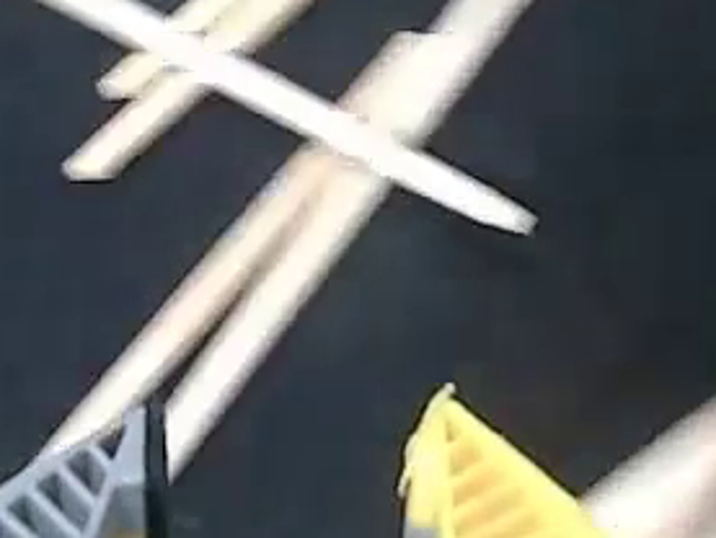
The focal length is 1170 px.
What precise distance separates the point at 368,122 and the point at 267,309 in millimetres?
43

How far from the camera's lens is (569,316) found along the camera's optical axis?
234 millimetres

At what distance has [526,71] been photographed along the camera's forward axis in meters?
0.24

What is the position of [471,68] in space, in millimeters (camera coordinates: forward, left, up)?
(240, -23, 40)

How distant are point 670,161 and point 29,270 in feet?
0.43

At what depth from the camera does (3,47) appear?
24.8cm

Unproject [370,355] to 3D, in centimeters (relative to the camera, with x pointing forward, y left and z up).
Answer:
(23.6, -0.2, -1.7)

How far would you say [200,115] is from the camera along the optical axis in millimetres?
244

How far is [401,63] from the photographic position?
0.791 ft

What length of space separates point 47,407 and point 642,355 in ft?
0.39

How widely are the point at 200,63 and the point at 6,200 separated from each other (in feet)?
0.17

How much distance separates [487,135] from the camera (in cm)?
23.8

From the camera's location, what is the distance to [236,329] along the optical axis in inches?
9.36

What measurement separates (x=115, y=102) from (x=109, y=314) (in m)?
0.04

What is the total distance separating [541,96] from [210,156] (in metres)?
0.07

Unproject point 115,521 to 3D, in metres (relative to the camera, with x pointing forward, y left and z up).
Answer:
(0.116, 0.024, -0.025)

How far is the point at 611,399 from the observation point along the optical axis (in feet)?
0.76

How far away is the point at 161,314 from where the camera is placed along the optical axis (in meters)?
0.24
